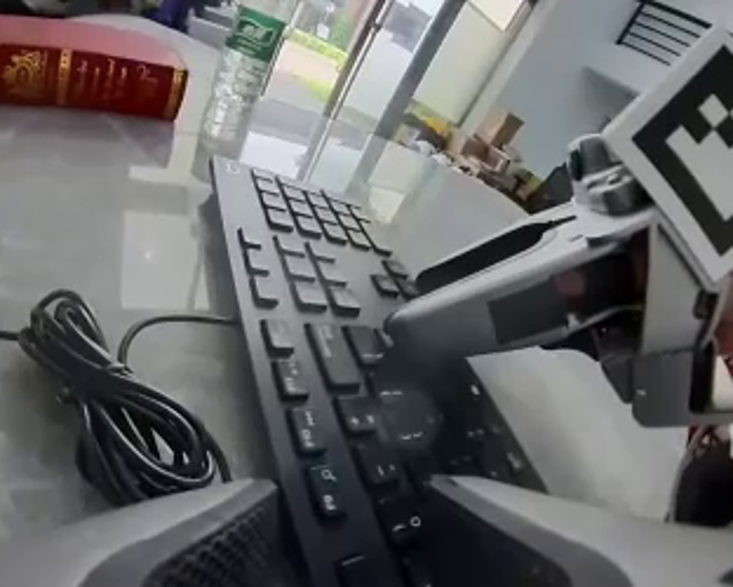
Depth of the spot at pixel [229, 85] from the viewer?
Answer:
About 39 cm from the camera.
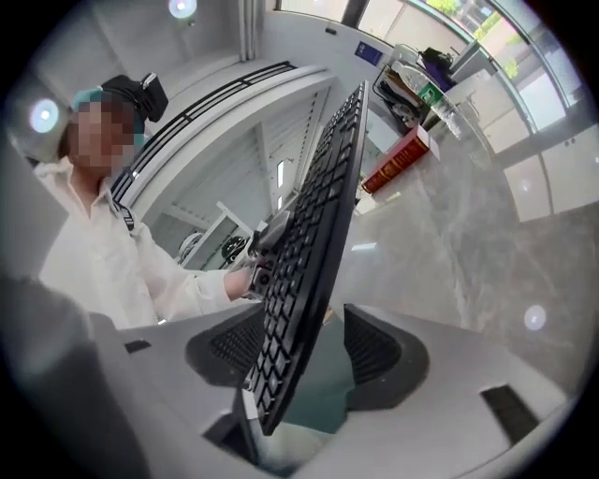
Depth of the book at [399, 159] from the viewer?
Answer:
About 34 cm from the camera.
